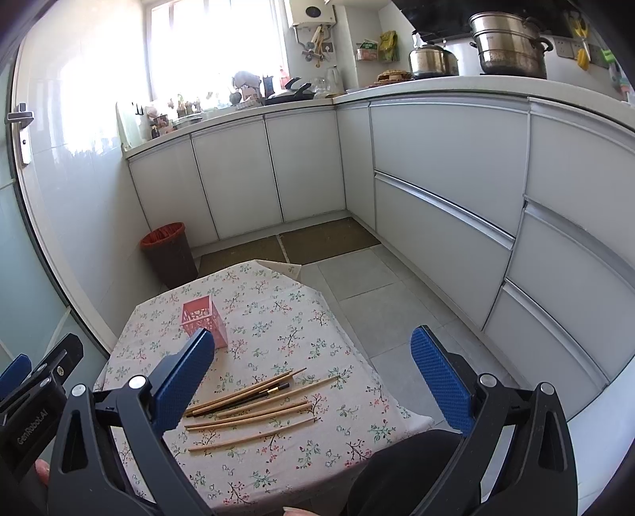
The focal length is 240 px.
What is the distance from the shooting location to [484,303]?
583 mm

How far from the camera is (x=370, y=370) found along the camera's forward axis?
0.449 meters

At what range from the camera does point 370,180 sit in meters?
1.098

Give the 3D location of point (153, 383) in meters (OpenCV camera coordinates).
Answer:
(-0.058, 0.044, 0.067)

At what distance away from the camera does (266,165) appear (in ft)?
4.116

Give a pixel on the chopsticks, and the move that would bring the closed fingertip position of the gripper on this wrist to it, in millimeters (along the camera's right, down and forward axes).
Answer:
(249,406), offset (-115, 220, 244)

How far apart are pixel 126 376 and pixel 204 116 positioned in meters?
1.708

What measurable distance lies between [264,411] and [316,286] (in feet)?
2.388

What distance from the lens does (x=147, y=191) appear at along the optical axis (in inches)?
43.54

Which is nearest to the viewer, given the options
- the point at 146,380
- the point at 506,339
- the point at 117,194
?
the point at 146,380

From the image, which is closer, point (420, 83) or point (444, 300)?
point (420, 83)

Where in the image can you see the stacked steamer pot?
(510, 40)

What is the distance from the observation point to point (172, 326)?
57.3 centimetres

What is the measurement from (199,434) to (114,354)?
1.310 feet

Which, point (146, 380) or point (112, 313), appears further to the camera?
point (112, 313)

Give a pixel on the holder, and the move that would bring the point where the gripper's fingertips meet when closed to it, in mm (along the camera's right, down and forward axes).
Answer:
(202, 321), offset (-226, 84, 322)

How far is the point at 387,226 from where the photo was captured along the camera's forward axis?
108.5 centimetres

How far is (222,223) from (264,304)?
35.74 inches

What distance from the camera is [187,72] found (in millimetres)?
1260

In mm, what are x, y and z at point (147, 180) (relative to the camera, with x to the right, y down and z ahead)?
(-924, -454, 1077)
